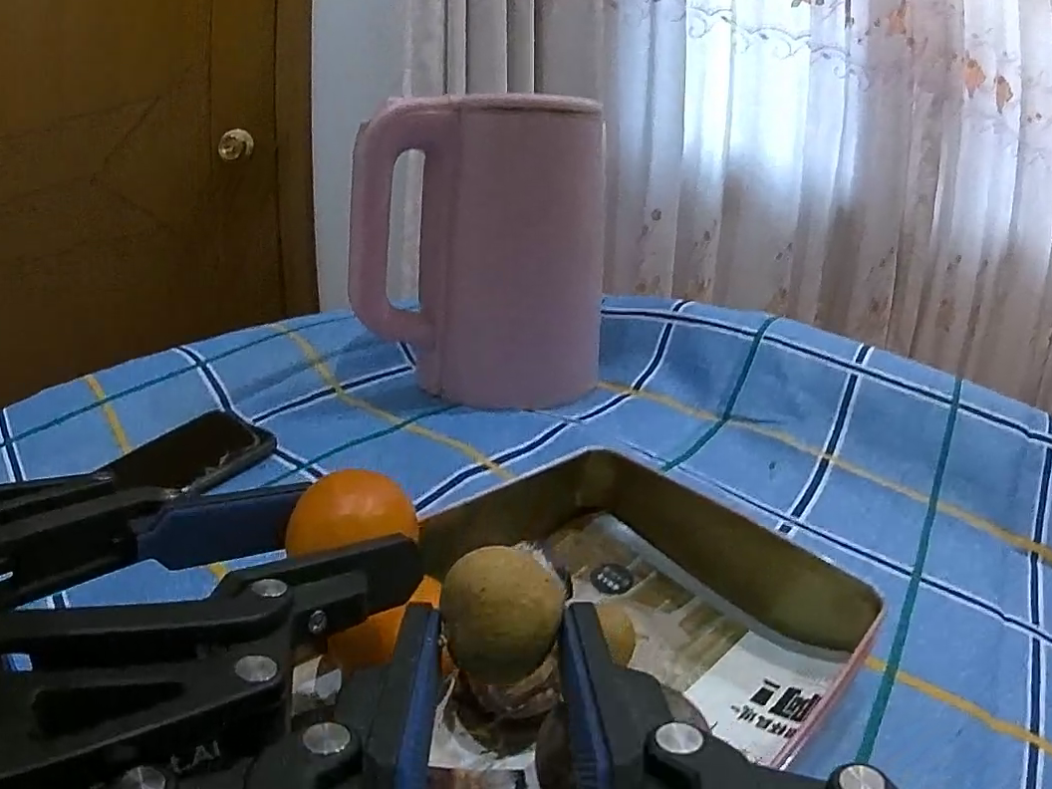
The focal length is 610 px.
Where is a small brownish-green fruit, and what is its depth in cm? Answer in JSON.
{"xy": [500, 602], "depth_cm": 11.0}
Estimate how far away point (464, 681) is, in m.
0.197
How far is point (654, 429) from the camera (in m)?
0.392
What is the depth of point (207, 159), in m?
0.864
